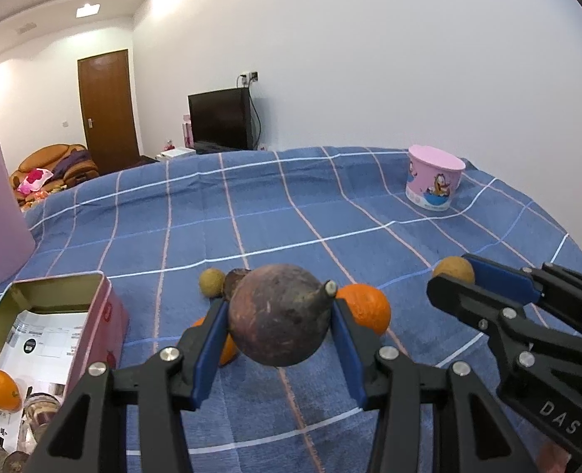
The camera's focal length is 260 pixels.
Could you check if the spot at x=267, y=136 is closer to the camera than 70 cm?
No.
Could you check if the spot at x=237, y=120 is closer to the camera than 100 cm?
No.
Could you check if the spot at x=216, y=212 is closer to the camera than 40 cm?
Yes.
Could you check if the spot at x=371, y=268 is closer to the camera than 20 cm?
No.
